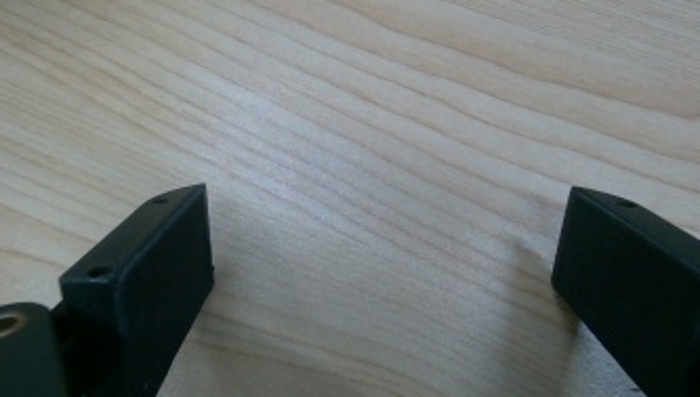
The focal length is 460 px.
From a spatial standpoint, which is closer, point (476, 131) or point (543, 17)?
point (476, 131)

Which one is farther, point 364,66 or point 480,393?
point 364,66

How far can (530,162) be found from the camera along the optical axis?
0.118 metres

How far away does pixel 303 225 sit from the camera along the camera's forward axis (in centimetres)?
10.9

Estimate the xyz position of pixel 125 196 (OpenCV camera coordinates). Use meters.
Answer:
(-0.056, -0.001, 0.111)

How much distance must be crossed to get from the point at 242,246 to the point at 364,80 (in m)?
0.058

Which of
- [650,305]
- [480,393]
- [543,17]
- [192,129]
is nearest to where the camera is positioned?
[650,305]

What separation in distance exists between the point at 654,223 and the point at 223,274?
8.4 centimetres

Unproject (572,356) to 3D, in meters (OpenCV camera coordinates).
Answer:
(0.046, 0.033, 0.096)

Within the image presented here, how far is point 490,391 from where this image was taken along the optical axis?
0.093 meters

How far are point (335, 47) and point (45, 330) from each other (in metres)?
0.106

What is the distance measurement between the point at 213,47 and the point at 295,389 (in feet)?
0.325

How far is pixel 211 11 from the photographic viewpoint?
14.2cm

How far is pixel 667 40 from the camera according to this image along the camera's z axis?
0.456 feet

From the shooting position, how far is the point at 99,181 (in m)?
0.113

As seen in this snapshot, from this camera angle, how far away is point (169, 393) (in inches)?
3.59

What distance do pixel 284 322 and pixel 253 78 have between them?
2.75 inches

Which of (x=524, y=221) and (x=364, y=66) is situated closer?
(x=524, y=221)

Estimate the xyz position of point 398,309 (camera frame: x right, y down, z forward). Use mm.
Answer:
(10, 24, 100)

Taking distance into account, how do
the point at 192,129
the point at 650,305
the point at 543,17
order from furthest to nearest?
the point at 543,17 > the point at 192,129 > the point at 650,305

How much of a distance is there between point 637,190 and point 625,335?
0.054 meters

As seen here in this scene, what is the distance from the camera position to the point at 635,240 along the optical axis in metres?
0.072

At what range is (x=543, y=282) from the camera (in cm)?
10.4
